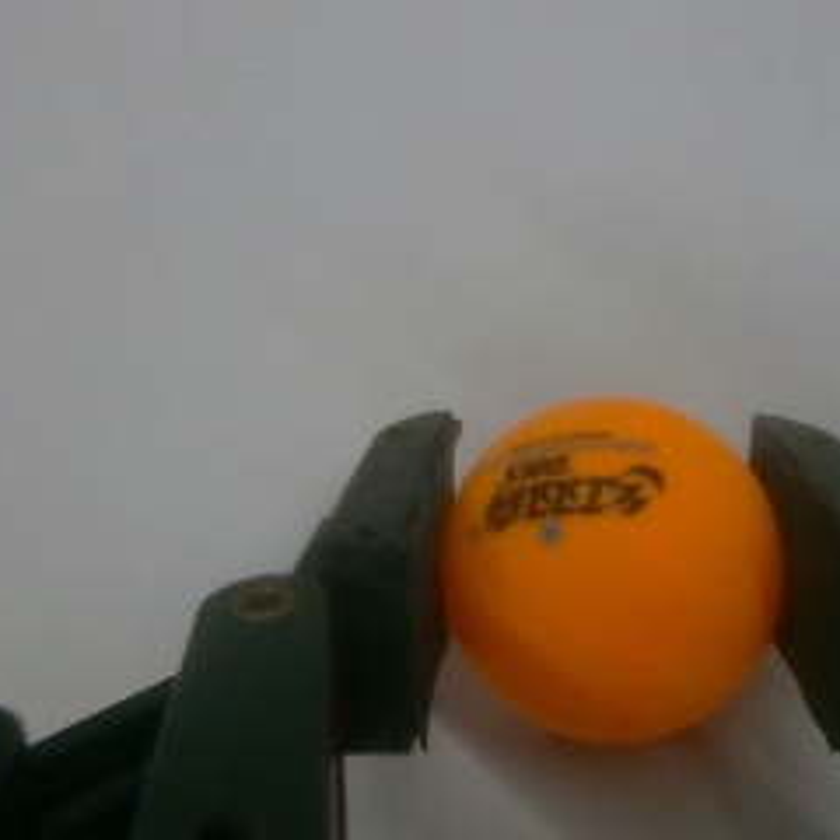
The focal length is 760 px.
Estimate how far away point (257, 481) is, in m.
0.123
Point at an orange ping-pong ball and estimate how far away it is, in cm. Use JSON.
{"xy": [603, 565], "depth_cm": 6.8}
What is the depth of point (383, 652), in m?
0.068
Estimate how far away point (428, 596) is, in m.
0.075
